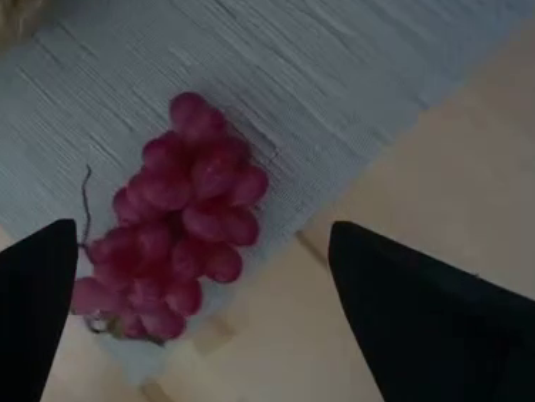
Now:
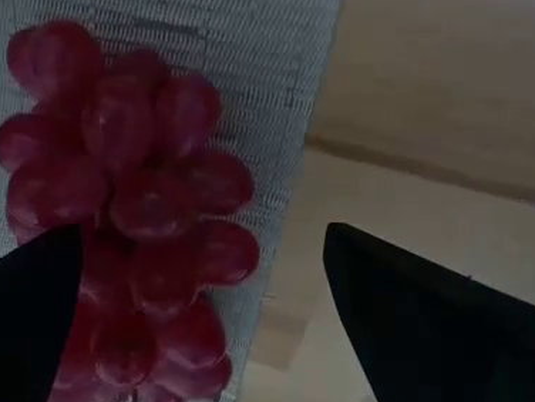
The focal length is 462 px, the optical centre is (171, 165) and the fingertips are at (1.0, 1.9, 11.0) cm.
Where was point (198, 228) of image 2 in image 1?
[220, 244]
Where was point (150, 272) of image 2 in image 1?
[187, 251]
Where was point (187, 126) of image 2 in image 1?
[245, 193]
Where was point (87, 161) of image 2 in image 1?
[192, 183]
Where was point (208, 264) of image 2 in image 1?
[214, 264]
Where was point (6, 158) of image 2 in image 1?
[146, 158]
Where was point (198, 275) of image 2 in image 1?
[206, 267]
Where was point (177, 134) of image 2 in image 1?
[237, 194]
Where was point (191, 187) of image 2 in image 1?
[228, 222]
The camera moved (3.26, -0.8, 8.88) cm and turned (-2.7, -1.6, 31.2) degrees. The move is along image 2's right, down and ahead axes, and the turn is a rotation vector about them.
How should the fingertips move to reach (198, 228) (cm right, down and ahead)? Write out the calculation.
In image 1: (220, 244)
Lens distortion: small
Without the rotation = (220, 244) rotated by (2.7, 1.6, -31.2) degrees = (260, 183)
Disparity in x = 260 - 198 = 62 px
Pixels from centre = 260 - 171 = 89 px
Depth = (focal length * move right - pixels from centre * move ahead) / disparity = (462 * 3.26 - 89 * 8.88) / 62 = (1506.12 - 790.32) / 62 = 715.8 / 62 = 11.5 cm
Right of the camera = (x - centre x) * depth / focal length = (198 - 171) * 11.5 / 462 = 0.7 cm
Down from the camera = (y - centre y) * depth / focal length = (228 - 165) * 11.5 / 462 = 1.6 cm
Offset = (right, down, depth) - fingertips = (0.7, 1.6, 11.5) - (1.0, 1.9, 11.0) = (-0.3, -0.3, 0.5) cm
Between the fingers? maybe
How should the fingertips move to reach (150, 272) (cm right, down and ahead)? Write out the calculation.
In image 1: (187, 251)
Lens distortion: small
Without the rotation = (187, 251) rotated by (2.7, 1.6, -31.2) degrees = (235, 206)
Disparity in x = 235 - 150 = 85 px
Pixels from centre = 235 - 171 = 64 px
Depth = (focal length * move right - pixels from centre * move ahead) / disparity = (462 * 3.26 - 64 * 8.88) / 85 = (1506.12 - 568.32) / 85 = 937.8 / 85 = 11.0 cm
Right of the camera = (x - centre x) * depth / focal length = (150 - 171) * 11.0 / 462 = -0.5 cm
Down from the camera = (y - centre y) * depth / focal length = (272 - 165) * 11.0 / 462 = 2.5 cm
Offset = (right, down, depth) - fingertips = (-0.5, 2.5, 11.0) - (1.0, 1.9, 11.0) = (-1.5, 0.6, 0.0) cm
Between the fingers? yes
